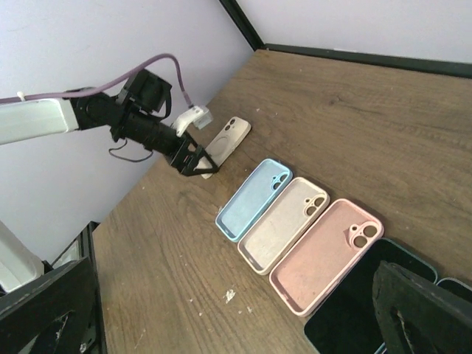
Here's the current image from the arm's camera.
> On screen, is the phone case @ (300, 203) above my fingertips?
yes
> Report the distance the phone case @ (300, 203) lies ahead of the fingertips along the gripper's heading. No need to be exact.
31 cm
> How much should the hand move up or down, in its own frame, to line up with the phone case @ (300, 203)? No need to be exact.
15 cm down
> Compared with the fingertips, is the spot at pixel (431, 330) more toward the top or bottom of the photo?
bottom
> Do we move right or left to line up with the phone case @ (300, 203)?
right
